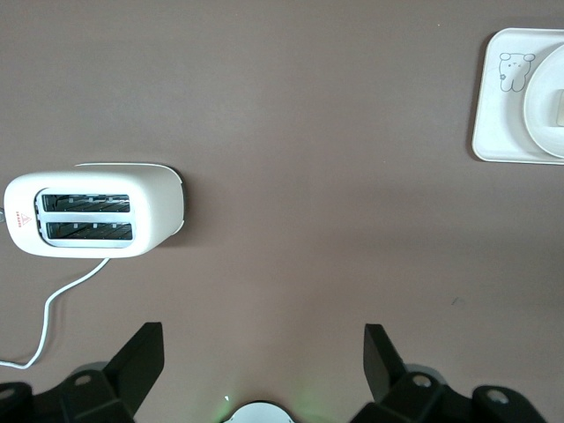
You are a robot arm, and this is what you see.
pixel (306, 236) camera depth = 659mm
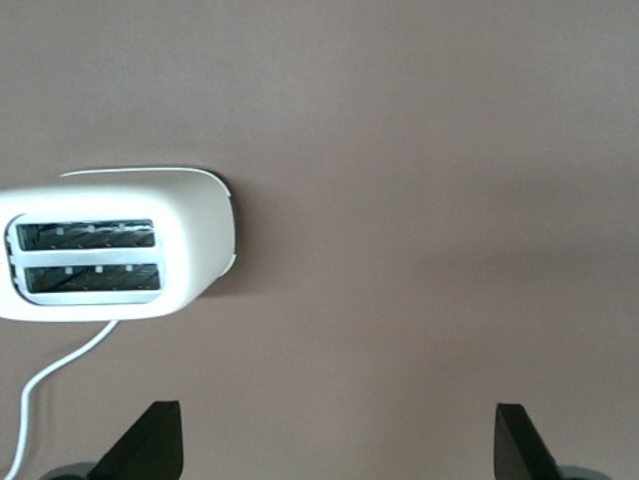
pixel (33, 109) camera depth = 654mm
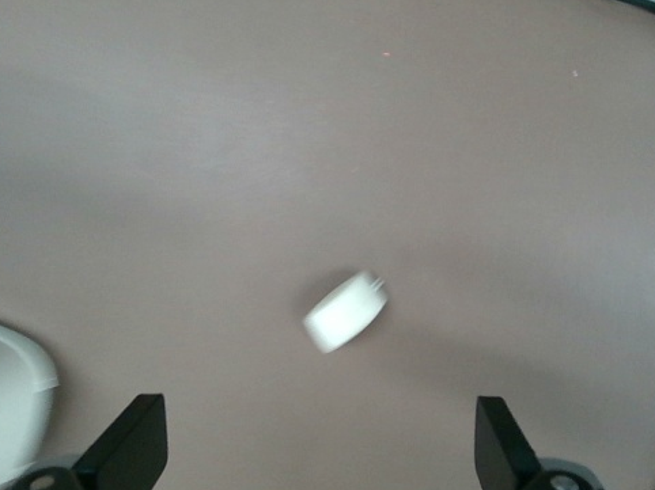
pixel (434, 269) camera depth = 439mm
